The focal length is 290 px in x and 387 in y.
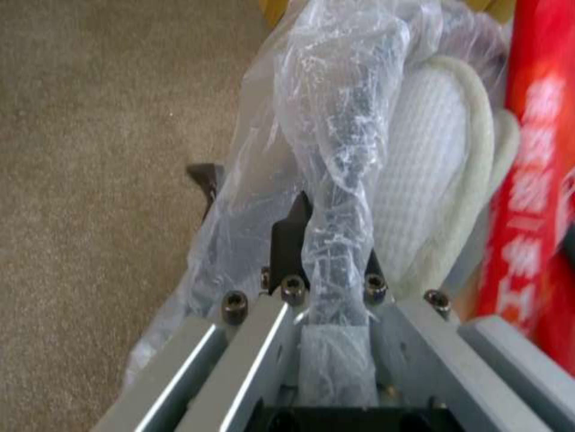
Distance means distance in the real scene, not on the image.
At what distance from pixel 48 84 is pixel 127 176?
158 millimetres

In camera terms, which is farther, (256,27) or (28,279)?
(256,27)

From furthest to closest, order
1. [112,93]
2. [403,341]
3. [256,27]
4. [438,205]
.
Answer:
[256,27] → [112,93] → [438,205] → [403,341]

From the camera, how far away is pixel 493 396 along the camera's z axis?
0.199 ft

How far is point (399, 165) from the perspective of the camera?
0.459 feet

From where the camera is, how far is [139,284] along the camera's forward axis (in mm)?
376

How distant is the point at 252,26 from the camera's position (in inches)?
26.99

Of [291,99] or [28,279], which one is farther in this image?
[28,279]

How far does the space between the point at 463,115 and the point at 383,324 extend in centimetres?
9.5

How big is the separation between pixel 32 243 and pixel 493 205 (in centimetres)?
45.3

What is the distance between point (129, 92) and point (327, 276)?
0.499 m

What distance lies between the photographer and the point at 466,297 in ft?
0.504

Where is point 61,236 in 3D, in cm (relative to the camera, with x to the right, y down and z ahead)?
(-27.9, 1.8, 36.0)

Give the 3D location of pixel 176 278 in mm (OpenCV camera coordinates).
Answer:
(-150, 63, 397)

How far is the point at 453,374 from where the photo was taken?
0.066 metres

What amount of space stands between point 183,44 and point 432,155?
56.1 centimetres

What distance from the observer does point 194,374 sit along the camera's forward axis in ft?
0.250

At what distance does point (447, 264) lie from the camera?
0.436ft

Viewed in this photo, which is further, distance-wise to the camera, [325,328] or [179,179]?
[179,179]

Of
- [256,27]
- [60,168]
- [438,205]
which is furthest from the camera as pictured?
[256,27]

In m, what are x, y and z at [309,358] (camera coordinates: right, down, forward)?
(0.007, 0.031, 0.086)

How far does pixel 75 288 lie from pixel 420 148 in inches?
15.19

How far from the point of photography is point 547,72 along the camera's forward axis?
0.459ft
